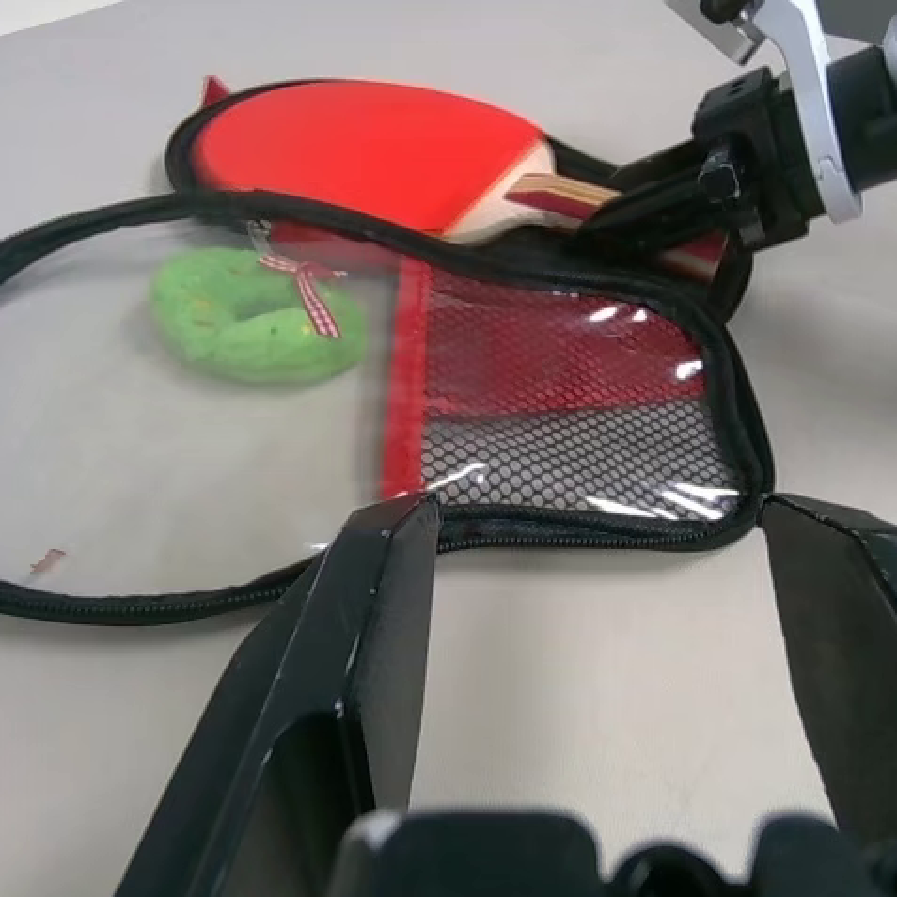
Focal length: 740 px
the green plush charm physical width (cm) = 6.9
the green plush charm distance from lens (cm) = 24.6
